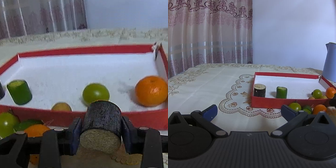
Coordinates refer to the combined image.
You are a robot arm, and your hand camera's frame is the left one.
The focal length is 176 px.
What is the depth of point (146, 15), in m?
1.05
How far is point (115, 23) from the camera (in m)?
1.21
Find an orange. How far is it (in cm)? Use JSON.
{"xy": [35, 130], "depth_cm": 16.1}
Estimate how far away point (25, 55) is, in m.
0.38
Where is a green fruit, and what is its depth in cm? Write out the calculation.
Pixel: (95, 93)
Endpoints: (82, 96), (107, 89)
Apparent size = sqrt((107 - 82)^2 + (96 - 89)^2) = 26 px
True size ≈ 3.6 cm
Depth = focal length * true size / apparent size = 176 * 3.6 / 26 = 24.4 cm
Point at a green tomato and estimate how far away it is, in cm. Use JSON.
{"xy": [6, 126], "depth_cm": 19.0}
